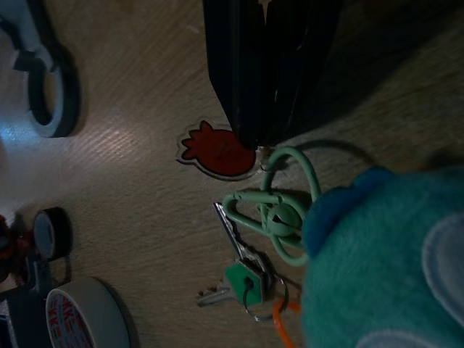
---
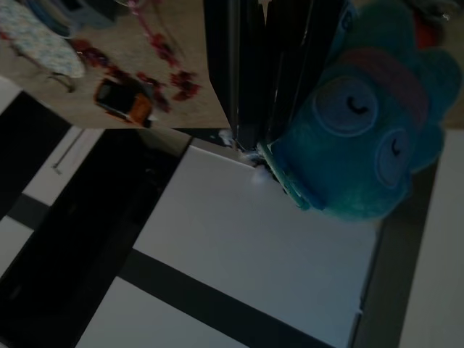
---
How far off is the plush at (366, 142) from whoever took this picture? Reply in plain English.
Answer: Roughly 10.8 centimetres.
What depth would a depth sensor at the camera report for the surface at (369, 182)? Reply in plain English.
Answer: I'd estimate 10.9 centimetres.
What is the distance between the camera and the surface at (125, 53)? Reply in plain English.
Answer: Somewhere near 48.5 centimetres.
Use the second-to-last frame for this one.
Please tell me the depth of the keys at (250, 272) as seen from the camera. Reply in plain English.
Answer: Roughly 13.0 centimetres.
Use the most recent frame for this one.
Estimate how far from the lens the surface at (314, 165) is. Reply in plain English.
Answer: It's 11.0 centimetres away.
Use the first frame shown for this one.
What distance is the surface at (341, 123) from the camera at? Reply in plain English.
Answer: That's 10.0 centimetres.
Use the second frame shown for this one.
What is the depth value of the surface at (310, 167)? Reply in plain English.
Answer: Somewhere near 11.0 centimetres.
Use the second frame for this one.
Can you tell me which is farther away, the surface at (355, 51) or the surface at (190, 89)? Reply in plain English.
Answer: The surface at (190, 89) lies farther out.
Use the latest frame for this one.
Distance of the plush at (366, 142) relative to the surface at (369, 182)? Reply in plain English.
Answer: Roughly 1.5 centimetres in a straight line.
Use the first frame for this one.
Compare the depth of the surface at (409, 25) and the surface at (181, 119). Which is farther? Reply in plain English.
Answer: The surface at (181, 119) lies farther out.
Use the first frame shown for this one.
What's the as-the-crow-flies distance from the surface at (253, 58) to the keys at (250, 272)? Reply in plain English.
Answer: That's roughly 9.3 centimetres.
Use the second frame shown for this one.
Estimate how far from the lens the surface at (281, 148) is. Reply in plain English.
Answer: It's 11.3 centimetres away.
